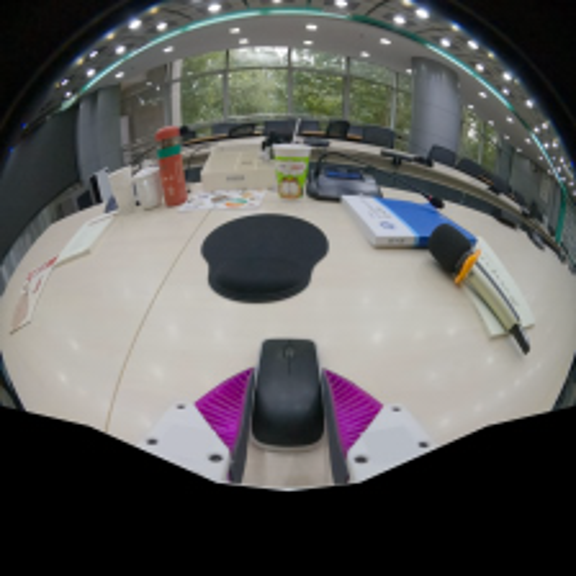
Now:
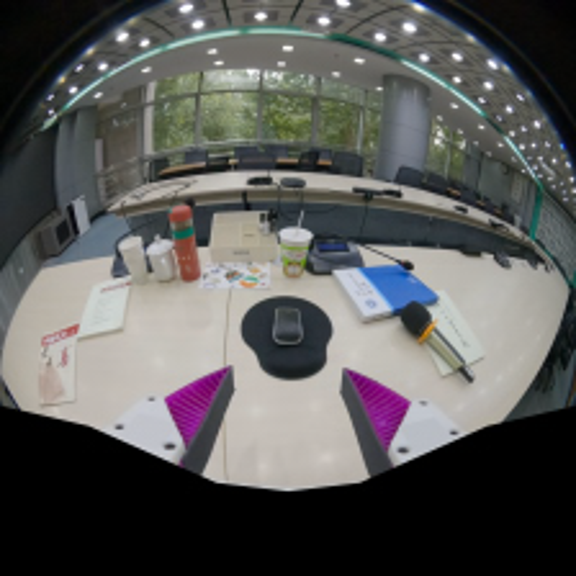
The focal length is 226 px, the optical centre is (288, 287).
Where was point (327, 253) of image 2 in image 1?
[337, 179]
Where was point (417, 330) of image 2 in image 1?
[453, 266]
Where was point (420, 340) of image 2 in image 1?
[457, 280]
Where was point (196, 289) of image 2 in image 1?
[176, 211]
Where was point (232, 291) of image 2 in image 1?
[212, 211]
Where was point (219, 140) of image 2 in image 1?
[249, 115]
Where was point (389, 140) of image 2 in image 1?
[421, 119]
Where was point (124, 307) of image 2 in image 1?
[101, 232]
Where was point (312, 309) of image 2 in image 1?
[303, 226]
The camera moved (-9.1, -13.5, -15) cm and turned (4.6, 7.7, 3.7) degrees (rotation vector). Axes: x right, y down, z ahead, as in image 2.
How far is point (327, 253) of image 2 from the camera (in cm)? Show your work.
Match in image 1: (337, 179)
Lens distortion: too large to triangulate
Depth by eye ~ 72.5 cm
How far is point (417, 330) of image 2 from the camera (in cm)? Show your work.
Match in image 1: (453, 266)
Lens distortion: too large to triangulate
Depth by eye ~ 47.0 cm
